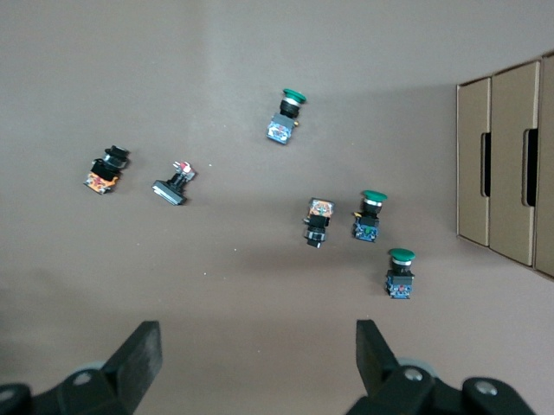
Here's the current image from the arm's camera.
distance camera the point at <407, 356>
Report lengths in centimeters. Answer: 59.2cm
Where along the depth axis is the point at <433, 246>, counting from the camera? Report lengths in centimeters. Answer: 56.0cm
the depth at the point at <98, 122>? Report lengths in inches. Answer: 20.9in
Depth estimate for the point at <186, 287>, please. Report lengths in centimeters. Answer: 57.4cm
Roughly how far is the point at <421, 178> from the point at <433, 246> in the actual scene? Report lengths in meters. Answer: 0.118m
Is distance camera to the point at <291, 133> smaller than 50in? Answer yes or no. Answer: Yes
